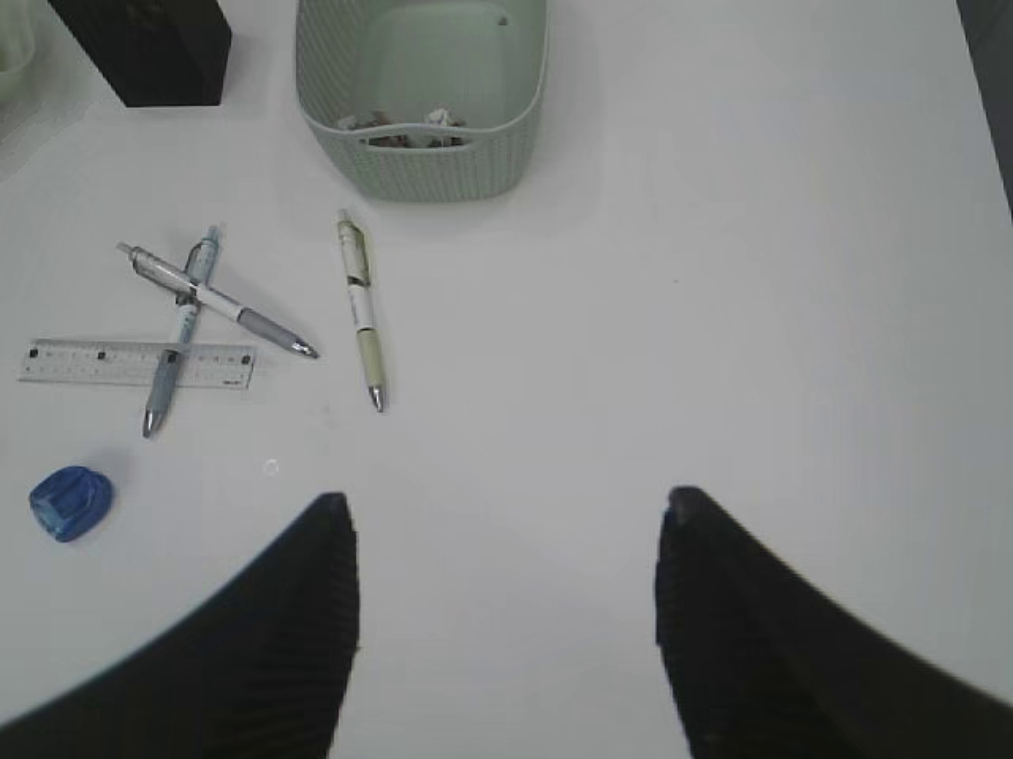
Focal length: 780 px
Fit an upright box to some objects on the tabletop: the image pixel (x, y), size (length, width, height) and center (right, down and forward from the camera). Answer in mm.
1. blue plastic cap: [68, 502], [41, 37, 18], [-256, 72, 472] mm

